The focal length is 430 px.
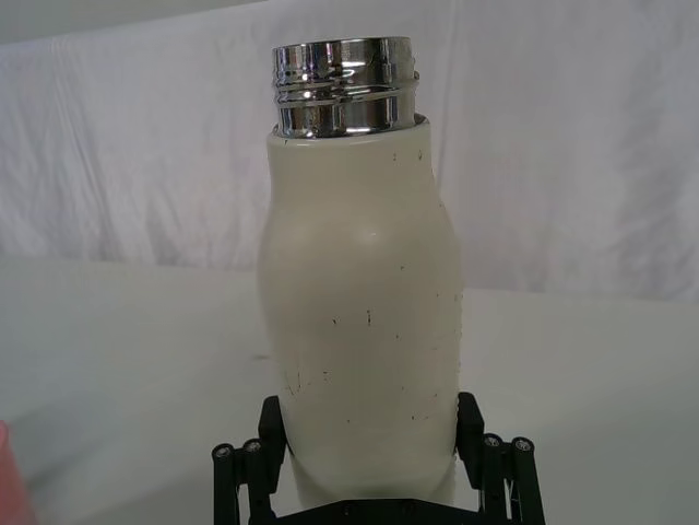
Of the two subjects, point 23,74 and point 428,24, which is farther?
point 23,74

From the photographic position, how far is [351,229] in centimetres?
11.3

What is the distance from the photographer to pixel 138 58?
539 millimetres

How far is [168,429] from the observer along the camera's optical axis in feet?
1.022

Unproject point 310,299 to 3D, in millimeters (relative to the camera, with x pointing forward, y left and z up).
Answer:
(119, 12, -8)

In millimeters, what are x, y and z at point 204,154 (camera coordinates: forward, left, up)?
(562, 196, 150)

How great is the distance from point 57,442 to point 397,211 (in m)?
0.330

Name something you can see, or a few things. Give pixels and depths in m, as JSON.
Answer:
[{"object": "thermos", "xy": [362, 305], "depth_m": 0.117}]

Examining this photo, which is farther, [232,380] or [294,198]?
[232,380]

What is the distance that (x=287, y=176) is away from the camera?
11.7cm

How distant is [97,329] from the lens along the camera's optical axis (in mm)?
462

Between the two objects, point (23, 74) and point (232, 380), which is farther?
point (23, 74)

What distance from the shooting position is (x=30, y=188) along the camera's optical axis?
68.6 centimetres

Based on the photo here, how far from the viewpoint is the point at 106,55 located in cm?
55.2

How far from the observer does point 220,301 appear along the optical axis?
1.640ft

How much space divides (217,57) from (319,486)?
0.505 meters

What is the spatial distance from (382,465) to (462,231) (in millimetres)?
390

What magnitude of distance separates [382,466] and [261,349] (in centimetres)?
27.3
